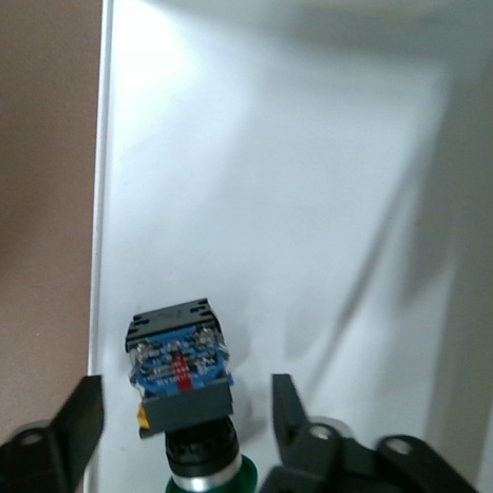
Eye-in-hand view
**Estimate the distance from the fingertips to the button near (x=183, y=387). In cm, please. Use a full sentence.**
The separation between the fingertips and the button near (x=183, y=387) measures 1.4 centimeters.

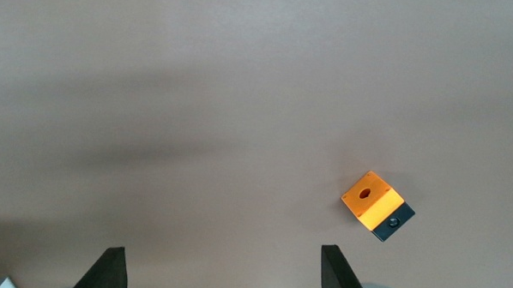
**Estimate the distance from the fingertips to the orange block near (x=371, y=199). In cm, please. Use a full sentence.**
The separation between the fingertips and the orange block near (x=371, y=199) measures 41.7 centimeters.

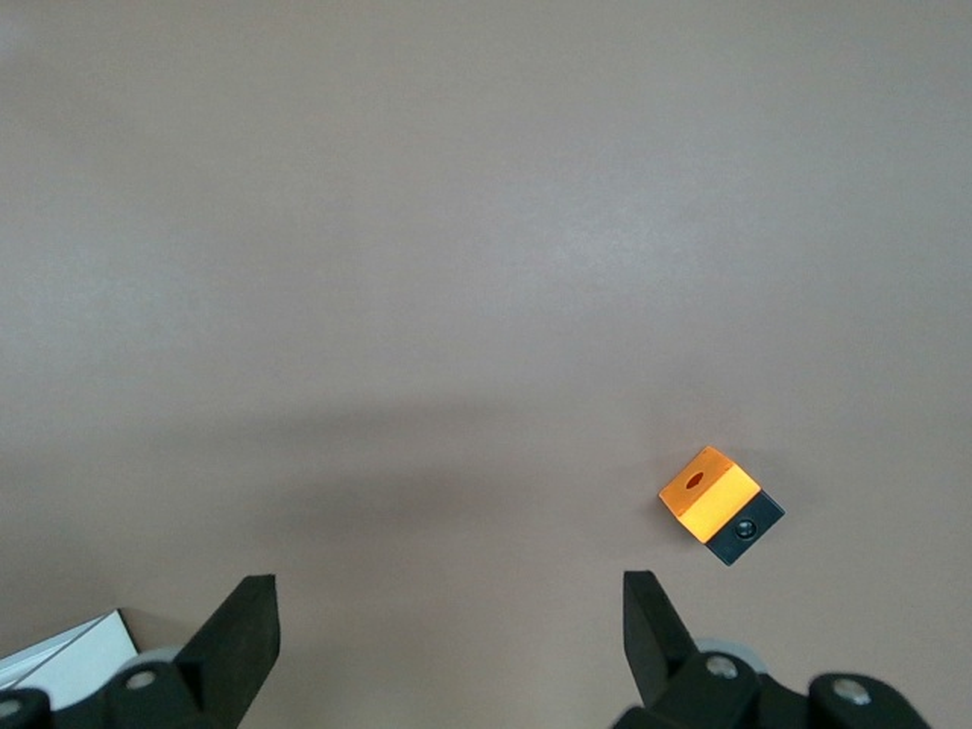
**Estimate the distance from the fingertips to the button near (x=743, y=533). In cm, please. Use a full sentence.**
The separation between the fingertips and the button near (x=743, y=533) measures 43.6 centimeters.

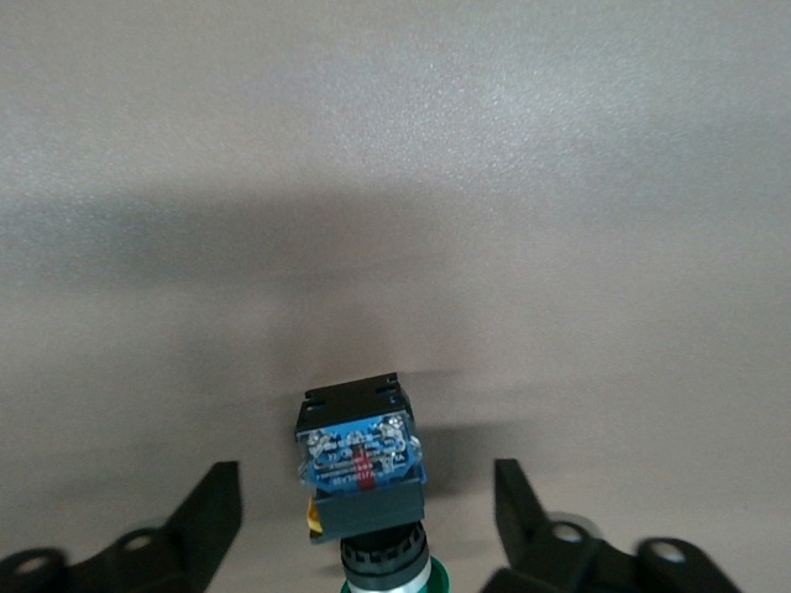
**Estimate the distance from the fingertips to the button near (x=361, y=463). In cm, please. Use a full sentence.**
The separation between the fingertips and the button near (x=361, y=463) measures 3.0 centimeters.

